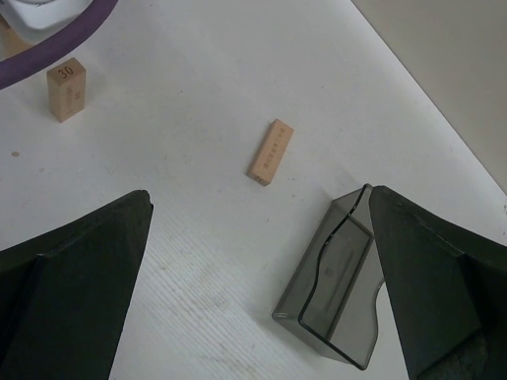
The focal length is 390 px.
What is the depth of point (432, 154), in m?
0.566
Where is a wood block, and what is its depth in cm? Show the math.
Position in the image: (264, 167)
Opposite edges: (260, 147), (282, 158)
Size in pixels = √((282 − 260)² + (158 − 147)²) = 25 px
Physical size ≈ 2.7 cm
Depth = focal length × physical size / size in pixels = 390 × 2.7 / 25 = 42.1 cm
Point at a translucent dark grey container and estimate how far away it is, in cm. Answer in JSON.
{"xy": [336, 323], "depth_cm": 40.4}
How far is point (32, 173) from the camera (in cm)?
33.0
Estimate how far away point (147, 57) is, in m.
0.413
